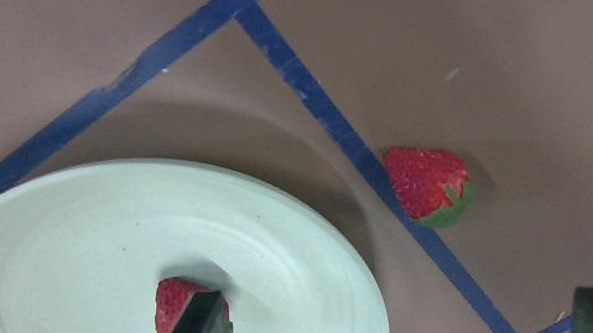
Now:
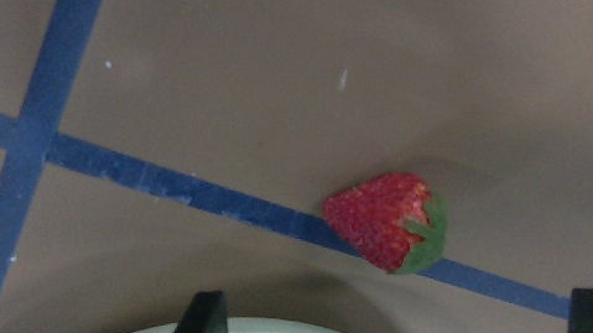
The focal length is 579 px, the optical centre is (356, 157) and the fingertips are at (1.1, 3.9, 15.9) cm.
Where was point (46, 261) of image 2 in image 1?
[184, 85]
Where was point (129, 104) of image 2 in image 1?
[312, 11]
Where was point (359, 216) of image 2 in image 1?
[415, 169]
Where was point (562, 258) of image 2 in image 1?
[511, 279]
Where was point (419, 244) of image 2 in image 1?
[446, 207]
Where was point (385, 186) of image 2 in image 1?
[444, 158]
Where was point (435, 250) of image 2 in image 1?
[454, 217]
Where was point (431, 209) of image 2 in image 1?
[465, 189]
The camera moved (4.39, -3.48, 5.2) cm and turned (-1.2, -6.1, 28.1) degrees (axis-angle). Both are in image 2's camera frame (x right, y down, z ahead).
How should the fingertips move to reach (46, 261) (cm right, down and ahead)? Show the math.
Same point in image 1: (184, 85)
Lens distortion: small
Without the rotation = (184, 85) rotated by (1.2, 6.1, -28.1) degrees = (231, 148)
Parallax in x = 231 - 46 = 185 px
Pixels from centre = 231 - 356 = -125 px
Depth = (focal length * move right - pixels from centre * move ahead) / parallax = (579 * 4.39 - (-125) * 5.2) / 185 = (2541.81 - (-650)) / 185 = 3191.81 / 185 = 17.3 cm
Right of the camera = (x - centre x) * depth / focal length = (46 - 356) * 17.3 / 579 = -9.3 cm
Down from the camera = (y - centre y) * depth / focal length = (261 - 157) * 17.3 / 579 = 3.1 cm
From the fingertips = (right, down, depth) - fingertips = (-9.3, 3.1, 17.3) - (1.1, 3.9, 15.9) = (-10.4, -0.8, 1.4) cm
Between the fingers? no
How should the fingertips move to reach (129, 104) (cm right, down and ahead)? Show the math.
Same point in image 1: (312, 11)
Lens distortion: small
Without the rotation = (312, 11) rotated by (1.2, 6.1, -28.1) degrees = (305, 23)
Parallax in x = 305 - 129 = 176 px
Pixels from centre = 305 - 356 = -51 px
Depth = (focal length * move right - pixels from centre * move ahead) / parallax = (579 * 4.39 - (-51) * 5.2) / 176 = (2541.81 - (-265.2)) / 176 = 2807.01 / 176 = 15.9 cm
Right of the camera = (x - centre x) * depth / focal length = (129 - 356) * 15.9 / 579 = -6.2 cm
Down from the camera = (y - centre y) * depth / focal length = (104 - 157) * 15.9 / 579 = -1.5 cm
From the fingertips = (right, down, depth) - fingertips = (-6.2, -1.5, 15.9) - (1.1, 3.9, 15.9) = (-7.3, -5.4, 0.0) cm
Between the fingers? no
